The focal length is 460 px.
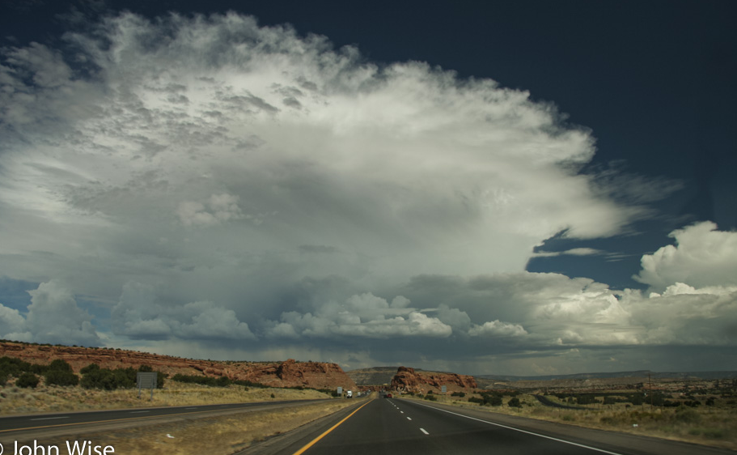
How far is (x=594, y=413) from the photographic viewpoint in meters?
29.2

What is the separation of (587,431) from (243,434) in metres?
14.2

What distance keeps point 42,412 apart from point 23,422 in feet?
36.9

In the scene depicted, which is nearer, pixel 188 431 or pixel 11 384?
pixel 188 431

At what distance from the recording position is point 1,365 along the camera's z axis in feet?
164

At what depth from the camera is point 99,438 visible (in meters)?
13.4

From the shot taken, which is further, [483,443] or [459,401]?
[459,401]

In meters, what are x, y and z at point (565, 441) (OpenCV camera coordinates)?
(6.34, 6.92, 14.68)

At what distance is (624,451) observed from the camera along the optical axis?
12.1 metres

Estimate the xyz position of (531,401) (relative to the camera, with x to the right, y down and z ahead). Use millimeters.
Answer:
(26580, 28406, 74010)

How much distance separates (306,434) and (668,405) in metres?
34.9

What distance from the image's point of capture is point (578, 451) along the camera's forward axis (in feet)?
40.0

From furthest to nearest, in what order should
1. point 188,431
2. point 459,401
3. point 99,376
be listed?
point 459,401, point 99,376, point 188,431

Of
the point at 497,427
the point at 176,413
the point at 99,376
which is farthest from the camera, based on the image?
the point at 99,376

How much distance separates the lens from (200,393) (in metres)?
63.3

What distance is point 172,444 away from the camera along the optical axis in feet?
46.6

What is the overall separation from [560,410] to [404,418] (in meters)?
12.6

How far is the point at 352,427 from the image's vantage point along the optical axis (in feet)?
70.5

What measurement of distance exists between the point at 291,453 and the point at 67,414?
78.4 feet

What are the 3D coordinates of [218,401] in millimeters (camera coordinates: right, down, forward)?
(-18071, 21114, 55318)

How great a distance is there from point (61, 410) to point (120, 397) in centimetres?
1266

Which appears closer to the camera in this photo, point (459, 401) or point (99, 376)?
point (99, 376)

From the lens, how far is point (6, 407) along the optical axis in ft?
96.2
